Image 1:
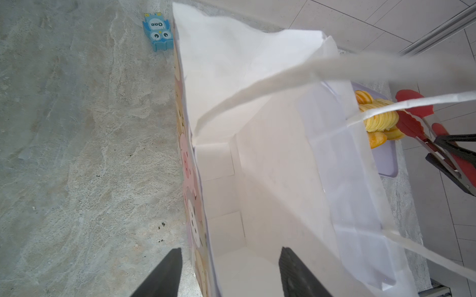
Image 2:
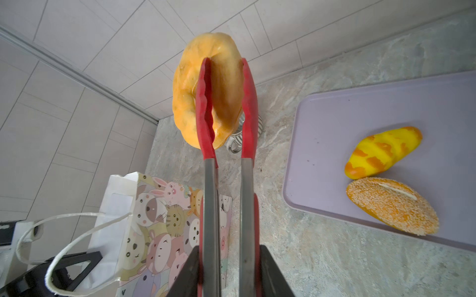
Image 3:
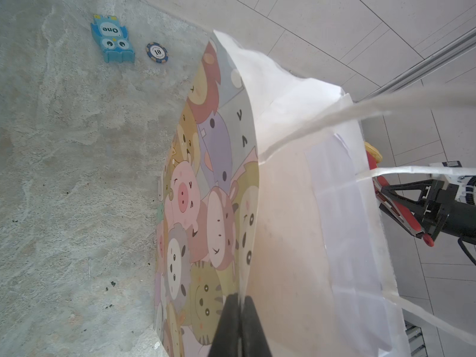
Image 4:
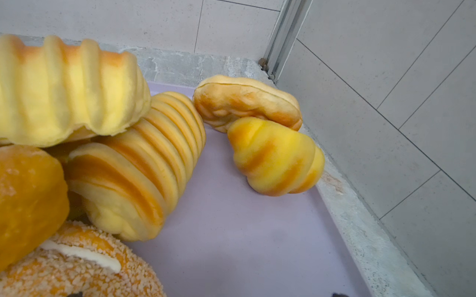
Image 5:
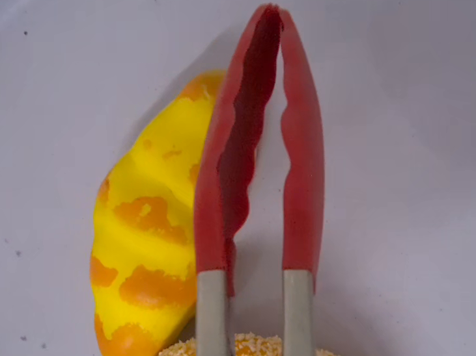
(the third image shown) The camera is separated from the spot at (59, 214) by 25.8 centimeters.
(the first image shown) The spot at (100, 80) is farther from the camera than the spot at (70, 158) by 4.3 centimeters.
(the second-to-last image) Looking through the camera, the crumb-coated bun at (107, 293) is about 9.8 centimeters away.
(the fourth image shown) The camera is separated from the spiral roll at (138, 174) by 12.7 centimeters.
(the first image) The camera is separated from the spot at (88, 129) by 28.7 centimeters.
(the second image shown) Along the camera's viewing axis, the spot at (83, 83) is 66.0 centimeters out.
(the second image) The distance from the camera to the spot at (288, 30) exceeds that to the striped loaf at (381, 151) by 12.6 centimeters.
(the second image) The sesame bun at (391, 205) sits 24.8 centimeters from the camera.
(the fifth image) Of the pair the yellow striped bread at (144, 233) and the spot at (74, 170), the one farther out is the spot at (74, 170).
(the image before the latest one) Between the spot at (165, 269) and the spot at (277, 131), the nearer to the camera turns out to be the spot at (165, 269).
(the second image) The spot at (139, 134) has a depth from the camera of 83.4 centimeters.
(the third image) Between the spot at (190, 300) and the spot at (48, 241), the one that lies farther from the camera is the spot at (48, 241).
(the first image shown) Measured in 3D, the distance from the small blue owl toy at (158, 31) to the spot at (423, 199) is 90.0 centimeters.
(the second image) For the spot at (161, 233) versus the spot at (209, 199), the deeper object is the spot at (161, 233).
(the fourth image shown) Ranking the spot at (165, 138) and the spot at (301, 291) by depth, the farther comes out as the spot at (301, 291).
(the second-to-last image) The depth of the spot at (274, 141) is 19.8 centimeters.
